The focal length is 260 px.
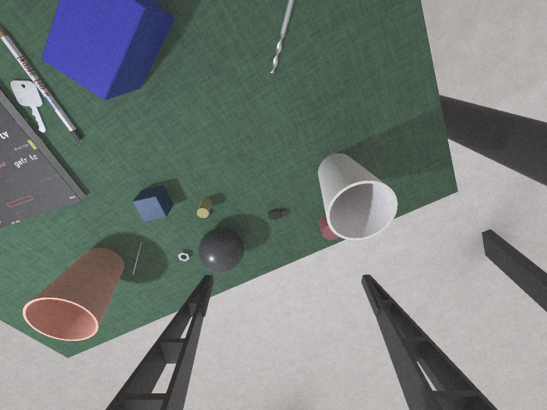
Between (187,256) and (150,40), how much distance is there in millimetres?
296

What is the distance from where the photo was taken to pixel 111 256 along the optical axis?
41.2 cm

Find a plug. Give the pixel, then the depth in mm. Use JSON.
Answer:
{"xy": [277, 214], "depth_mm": 387}

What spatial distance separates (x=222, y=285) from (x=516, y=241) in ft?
5.935

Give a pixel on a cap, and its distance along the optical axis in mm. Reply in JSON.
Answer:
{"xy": [204, 208], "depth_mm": 355}

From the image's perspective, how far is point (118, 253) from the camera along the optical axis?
1.394ft

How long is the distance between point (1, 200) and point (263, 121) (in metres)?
0.365

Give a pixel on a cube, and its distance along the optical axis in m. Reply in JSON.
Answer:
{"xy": [153, 203], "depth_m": 0.342}

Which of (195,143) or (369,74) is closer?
(369,74)

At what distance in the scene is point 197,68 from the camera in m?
0.294

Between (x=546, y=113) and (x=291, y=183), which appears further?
(x=546, y=113)

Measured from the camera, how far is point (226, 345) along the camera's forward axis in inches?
74.93

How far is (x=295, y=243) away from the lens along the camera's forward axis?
428 mm

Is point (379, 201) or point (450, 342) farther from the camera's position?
point (450, 342)

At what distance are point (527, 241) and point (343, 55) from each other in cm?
187.1

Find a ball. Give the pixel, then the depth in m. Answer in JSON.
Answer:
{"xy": [221, 250], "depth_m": 0.353}

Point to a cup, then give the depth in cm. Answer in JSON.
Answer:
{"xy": [358, 202], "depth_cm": 33.2}

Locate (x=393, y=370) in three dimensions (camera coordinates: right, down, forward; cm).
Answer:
(100.0, 137.2, 217.5)

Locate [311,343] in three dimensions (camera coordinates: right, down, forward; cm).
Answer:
(27.8, 102.4, 193.5)

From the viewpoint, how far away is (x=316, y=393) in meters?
2.330

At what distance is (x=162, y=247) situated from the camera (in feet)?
1.382

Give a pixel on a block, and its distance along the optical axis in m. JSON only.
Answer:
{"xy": [106, 42], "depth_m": 0.210}

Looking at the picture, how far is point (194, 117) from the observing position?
320 millimetres
